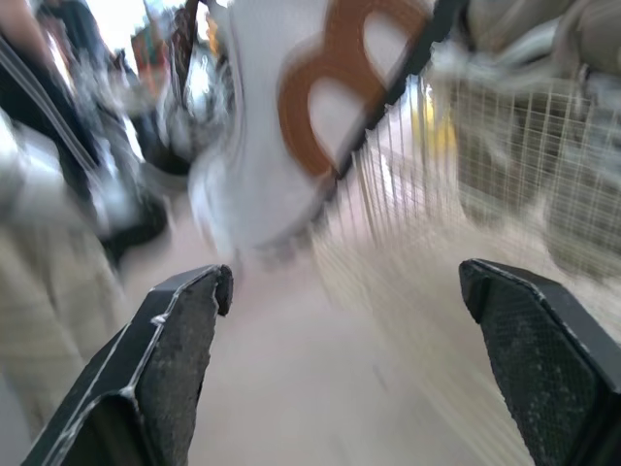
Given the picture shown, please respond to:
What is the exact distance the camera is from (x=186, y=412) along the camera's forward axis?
0.243 feet

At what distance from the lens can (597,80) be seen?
0.655 feet

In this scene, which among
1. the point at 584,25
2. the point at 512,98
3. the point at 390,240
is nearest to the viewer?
the point at 584,25

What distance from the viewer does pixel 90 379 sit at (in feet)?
0.198

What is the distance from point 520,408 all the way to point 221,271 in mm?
75

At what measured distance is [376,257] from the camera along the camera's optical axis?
42.0 cm

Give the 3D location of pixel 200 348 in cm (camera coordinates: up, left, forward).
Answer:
(-2.5, 2.5, 8.4)

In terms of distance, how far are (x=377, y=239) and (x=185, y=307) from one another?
382mm

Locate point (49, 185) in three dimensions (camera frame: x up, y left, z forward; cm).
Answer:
(3.8, 20.7, 29.6)

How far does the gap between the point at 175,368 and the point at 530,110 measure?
27.4cm

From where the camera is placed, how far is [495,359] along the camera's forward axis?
8.9cm

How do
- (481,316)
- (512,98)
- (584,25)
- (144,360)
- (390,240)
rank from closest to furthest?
(144,360)
(481,316)
(584,25)
(512,98)
(390,240)

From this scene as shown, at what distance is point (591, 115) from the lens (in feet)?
0.721

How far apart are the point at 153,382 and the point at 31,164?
11.85 inches

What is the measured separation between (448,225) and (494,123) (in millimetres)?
156

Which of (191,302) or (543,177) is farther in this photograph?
(543,177)

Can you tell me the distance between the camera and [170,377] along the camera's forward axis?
2.71 inches

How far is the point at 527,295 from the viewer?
7.5 cm

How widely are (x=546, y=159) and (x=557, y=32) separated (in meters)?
0.093

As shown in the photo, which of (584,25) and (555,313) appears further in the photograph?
(584,25)

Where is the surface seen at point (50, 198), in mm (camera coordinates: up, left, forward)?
(28, 206, 296)

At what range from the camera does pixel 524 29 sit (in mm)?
220
